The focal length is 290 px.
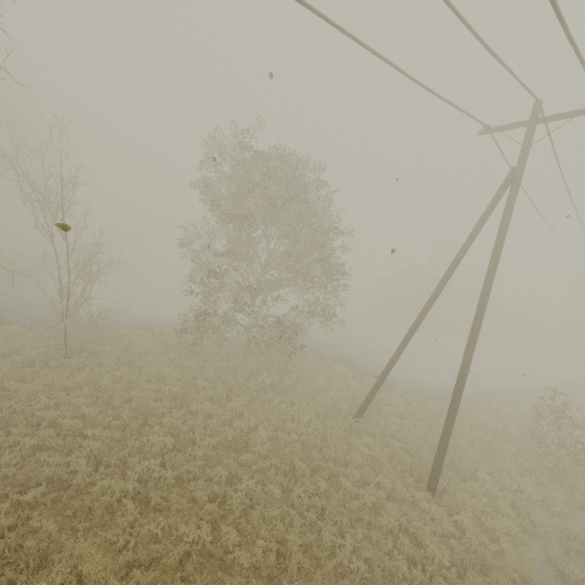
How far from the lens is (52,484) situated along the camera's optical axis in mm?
7770

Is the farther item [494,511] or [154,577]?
[494,511]

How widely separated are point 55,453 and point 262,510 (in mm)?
6238

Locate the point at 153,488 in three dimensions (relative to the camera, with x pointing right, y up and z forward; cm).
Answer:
(-371, -522, 778)

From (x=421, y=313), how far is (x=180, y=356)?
475 inches

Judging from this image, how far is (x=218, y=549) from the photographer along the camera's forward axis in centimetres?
679

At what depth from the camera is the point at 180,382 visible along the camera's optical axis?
500 inches

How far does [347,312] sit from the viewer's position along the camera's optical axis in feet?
108

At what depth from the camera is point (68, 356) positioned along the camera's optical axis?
12.8 meters

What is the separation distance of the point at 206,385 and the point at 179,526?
6.31 meters

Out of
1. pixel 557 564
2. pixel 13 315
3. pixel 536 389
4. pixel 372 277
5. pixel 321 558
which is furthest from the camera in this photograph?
pixel 372 277

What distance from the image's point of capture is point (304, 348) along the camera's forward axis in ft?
66.1

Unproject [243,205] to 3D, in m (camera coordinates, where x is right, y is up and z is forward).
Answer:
(-2.28, 4.08, 13.66)

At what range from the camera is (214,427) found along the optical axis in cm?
1070

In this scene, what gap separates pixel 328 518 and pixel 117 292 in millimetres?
22381

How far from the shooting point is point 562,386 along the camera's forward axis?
870 inches

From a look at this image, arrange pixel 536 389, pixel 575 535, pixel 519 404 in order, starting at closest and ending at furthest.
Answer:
pixel 575 535
pixel 519 404
pixel 536 389

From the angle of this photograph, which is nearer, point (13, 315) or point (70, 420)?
point (70, 420)

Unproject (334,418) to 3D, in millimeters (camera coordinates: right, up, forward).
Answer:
(1737, -5250, 12219)

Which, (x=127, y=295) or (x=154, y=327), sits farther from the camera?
(x=127, y=295)

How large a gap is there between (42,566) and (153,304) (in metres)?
18.0
